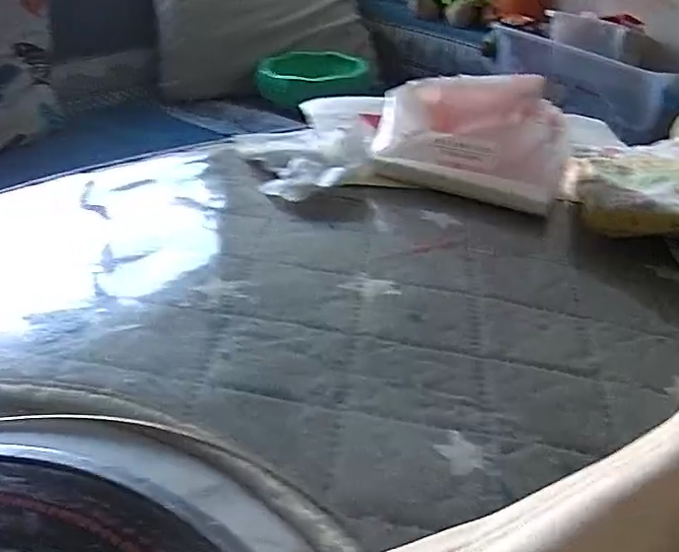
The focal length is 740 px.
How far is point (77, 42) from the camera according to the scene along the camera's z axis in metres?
1.706

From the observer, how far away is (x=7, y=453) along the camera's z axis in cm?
23.6

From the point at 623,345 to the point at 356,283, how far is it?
13.4 centimetres

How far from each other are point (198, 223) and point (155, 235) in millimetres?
28

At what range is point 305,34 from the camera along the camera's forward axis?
1.894m

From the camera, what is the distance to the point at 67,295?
329 mm

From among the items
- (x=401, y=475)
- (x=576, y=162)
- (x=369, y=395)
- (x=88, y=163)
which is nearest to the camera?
(x=401, y=475)

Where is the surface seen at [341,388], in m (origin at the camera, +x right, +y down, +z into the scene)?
(0.001, 0.044, 0.285)

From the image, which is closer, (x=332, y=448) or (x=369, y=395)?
(x=332, y=448)

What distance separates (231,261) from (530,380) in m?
0.158

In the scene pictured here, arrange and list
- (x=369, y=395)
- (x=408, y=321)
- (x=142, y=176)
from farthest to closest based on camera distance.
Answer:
(x=142, y=176) > (x=408, y=321) > (x=369, y=395)

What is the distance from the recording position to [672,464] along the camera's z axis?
0.673 feet

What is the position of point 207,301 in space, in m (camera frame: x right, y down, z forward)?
(-0.060, 0.011, 0.333)

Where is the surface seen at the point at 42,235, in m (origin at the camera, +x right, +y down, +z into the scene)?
(-0.161, -0.027, 0.384)

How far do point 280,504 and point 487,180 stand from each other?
28.7cm

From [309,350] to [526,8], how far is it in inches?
68.32

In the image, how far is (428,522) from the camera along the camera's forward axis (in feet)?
0.743

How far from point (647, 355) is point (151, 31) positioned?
175.9cm

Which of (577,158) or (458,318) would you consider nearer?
(458,318)

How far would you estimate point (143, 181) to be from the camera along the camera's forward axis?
1.492ft

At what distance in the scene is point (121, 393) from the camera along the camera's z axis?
26.8 cm

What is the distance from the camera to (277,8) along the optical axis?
1.870 m

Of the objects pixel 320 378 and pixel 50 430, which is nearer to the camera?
pixel 50 430
